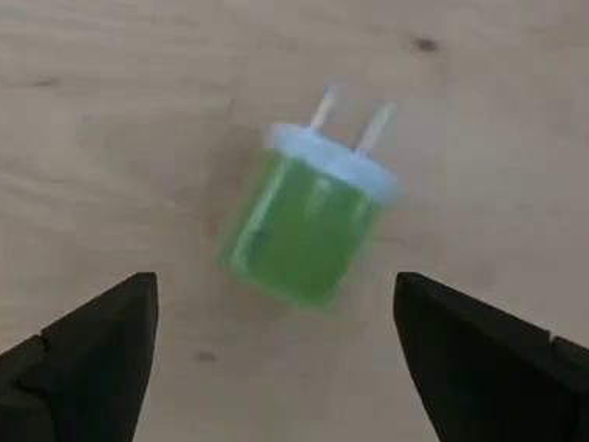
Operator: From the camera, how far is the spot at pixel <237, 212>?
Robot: 13.4 cm.
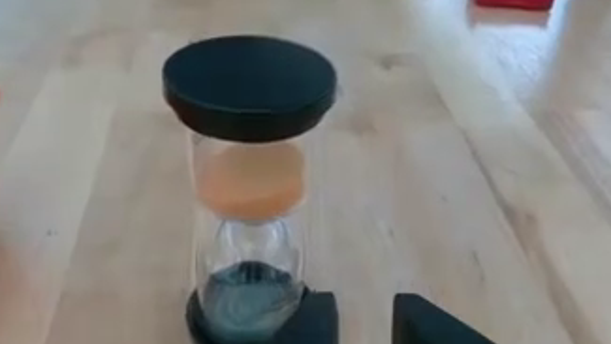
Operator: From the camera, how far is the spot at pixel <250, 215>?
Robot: 16.8 cm.
